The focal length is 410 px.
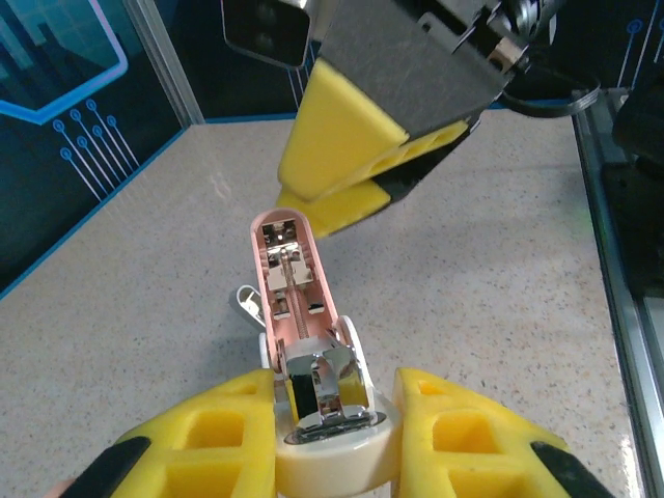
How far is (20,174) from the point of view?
588 mm

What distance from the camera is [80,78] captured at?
66.3 centimetres

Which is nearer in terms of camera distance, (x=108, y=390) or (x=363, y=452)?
(x=363, y=452)

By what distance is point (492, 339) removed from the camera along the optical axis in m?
0.346

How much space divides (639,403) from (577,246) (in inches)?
6.44

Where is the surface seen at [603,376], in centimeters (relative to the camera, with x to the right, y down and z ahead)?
(20.7, 9.7, 30.4)

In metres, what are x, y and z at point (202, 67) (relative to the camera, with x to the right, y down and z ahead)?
(-0.259, -0.362, 0.806)

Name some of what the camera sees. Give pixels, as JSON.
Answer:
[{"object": "stapler", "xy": [294, 275]}]

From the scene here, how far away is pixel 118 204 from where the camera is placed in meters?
0.664

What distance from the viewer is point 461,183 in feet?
1.696

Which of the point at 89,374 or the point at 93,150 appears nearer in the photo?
the point at 89,374

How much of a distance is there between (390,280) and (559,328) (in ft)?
0.521

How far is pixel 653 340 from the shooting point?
31.6cm

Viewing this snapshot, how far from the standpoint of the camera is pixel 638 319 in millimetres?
332

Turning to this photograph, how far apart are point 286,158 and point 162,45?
2.650 feet

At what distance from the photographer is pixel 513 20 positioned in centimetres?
17.5

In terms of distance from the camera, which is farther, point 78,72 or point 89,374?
point 78,72

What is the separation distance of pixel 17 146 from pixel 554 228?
72.4 centimetres
